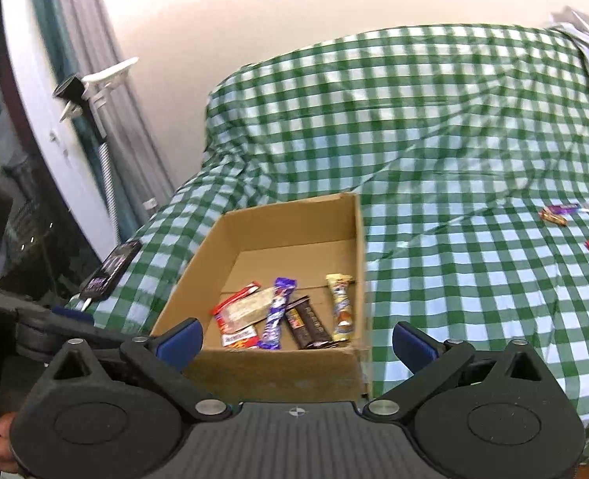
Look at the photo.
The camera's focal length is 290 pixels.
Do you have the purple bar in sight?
Yes.

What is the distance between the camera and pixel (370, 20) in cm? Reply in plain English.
That's 64.7 cm.

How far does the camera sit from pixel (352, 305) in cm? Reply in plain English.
I'd say 42.2 cm.

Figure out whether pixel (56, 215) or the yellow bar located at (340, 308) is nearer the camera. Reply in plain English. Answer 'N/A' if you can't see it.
The yellow bar located at (340, 308) is the nearer one.

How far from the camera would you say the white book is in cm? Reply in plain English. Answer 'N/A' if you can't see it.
N/A

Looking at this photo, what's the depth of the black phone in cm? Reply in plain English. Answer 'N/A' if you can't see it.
44.3 cm.

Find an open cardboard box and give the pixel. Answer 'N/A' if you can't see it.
(284, 375)

